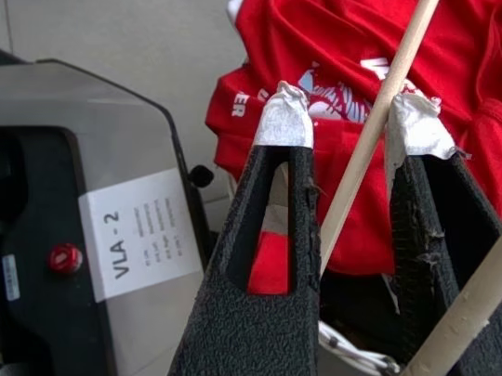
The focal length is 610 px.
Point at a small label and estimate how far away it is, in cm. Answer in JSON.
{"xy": [8, 258], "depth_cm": 56.4}
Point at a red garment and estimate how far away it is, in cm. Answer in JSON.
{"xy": [326, 12], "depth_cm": 48.1}
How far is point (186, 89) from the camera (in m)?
0.90
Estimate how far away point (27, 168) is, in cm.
59.7
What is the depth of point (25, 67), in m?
0.65
